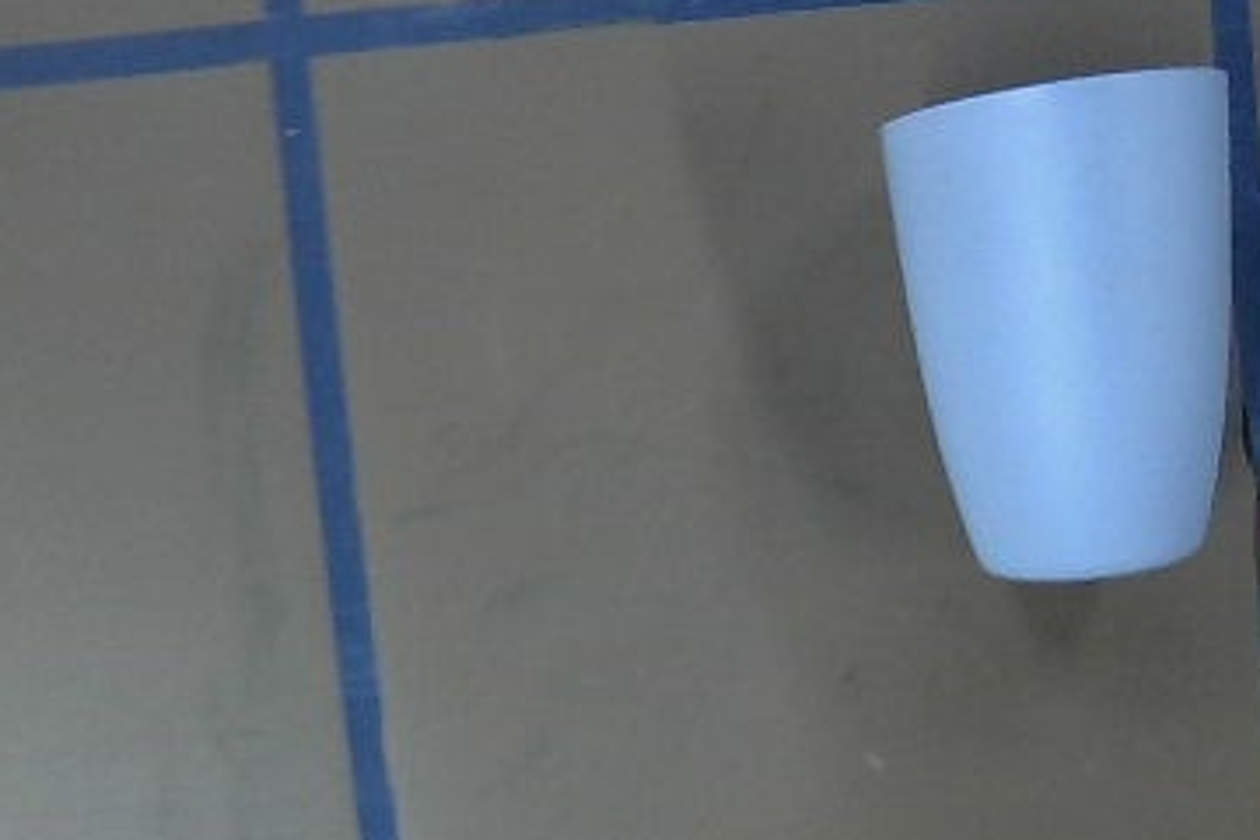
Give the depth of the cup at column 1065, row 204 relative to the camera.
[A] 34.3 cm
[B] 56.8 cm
[A]
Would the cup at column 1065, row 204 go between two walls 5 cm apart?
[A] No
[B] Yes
[A]
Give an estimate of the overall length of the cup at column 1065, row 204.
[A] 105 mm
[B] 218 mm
[A]
